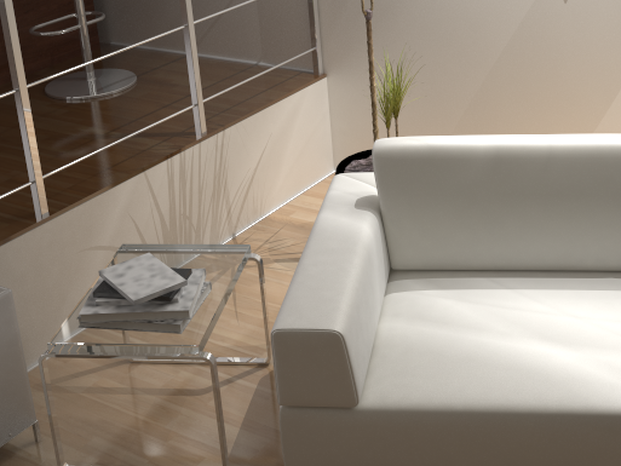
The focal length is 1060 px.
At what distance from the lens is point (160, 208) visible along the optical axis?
149 inches

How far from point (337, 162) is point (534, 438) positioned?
2.38m

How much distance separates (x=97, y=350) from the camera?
2.78 m

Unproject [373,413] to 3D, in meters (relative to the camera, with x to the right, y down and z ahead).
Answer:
(0.14, 0.40, 2.47)

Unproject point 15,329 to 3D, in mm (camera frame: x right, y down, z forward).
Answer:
(-788, 251, 2952)

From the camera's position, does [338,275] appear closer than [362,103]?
Yes

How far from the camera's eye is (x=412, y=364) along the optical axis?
2574mm

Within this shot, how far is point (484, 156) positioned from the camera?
9.38 feet

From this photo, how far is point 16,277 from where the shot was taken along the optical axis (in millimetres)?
3333

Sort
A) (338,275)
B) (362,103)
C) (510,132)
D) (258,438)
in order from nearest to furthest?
(338,275), (258,438), (510,132), (362,103)

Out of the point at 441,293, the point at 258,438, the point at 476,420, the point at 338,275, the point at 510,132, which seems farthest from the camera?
the point at 510,132

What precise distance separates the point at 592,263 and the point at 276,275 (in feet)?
4.37

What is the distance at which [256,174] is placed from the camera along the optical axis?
421 cm

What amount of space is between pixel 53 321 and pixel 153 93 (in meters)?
1.26

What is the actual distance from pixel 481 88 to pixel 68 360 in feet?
5.90

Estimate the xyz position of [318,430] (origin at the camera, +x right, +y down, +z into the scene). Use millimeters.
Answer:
(22, 443, 2512)

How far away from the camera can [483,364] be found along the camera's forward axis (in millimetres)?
2539

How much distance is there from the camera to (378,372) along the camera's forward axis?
257 centimetres

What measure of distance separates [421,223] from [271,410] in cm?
71

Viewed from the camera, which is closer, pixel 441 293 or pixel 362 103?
pixel 441 293

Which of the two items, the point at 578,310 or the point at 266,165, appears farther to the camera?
the point at 266,165

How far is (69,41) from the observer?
4951 millimetres

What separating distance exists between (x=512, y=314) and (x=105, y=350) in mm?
1031
